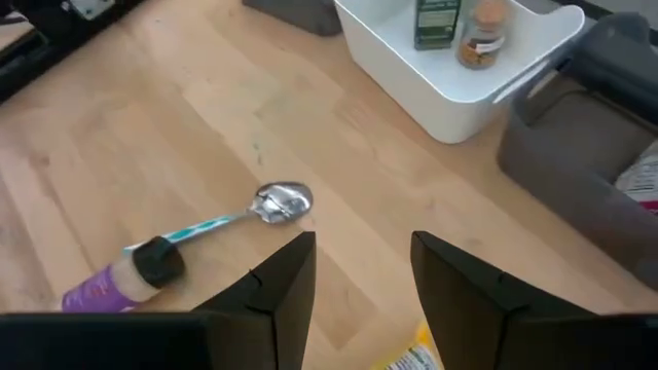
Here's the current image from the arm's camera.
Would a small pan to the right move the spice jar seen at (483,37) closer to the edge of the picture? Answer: no
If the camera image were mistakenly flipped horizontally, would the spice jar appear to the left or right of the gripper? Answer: left
